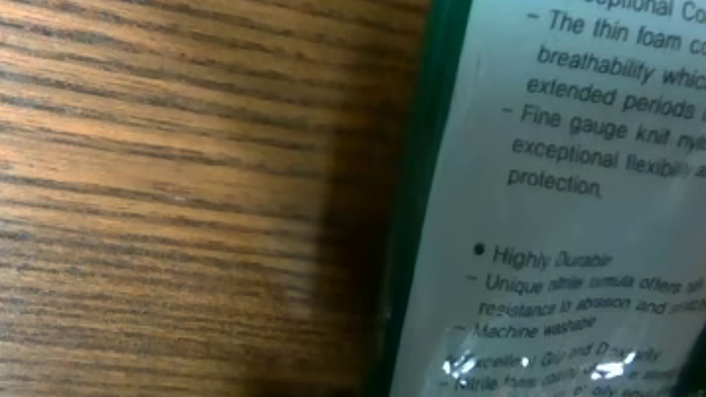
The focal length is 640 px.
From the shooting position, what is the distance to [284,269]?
0.087 metres

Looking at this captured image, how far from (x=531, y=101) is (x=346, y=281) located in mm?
34

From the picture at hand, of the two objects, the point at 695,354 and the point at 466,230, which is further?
the point at 695,354

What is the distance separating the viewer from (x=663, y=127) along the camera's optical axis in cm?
8.1

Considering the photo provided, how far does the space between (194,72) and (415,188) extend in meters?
0.030

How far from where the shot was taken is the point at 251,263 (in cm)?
8.5

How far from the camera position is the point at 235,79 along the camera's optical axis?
0.250 ft

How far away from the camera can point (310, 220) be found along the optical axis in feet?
0.280

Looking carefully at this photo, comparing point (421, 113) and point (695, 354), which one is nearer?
point (421, 113)

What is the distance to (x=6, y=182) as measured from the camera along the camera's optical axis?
7.2 cm

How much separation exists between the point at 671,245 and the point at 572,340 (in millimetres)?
18

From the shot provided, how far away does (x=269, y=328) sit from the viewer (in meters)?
0.089

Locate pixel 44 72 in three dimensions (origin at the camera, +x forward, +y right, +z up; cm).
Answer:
(6.9, -3.5, 1.4)

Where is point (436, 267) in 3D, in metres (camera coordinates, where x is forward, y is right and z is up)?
(0.079, 0.010, -0.008)

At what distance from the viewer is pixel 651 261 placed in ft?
0.288

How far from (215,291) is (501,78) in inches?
1.76

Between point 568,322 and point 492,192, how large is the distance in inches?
0.88

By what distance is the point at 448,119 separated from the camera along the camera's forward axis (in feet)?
0.245

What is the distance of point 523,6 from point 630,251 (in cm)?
3.5

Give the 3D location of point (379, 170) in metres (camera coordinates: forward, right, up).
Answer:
(0.086, 0.003, 0.004)

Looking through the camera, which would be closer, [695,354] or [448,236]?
[448,236]
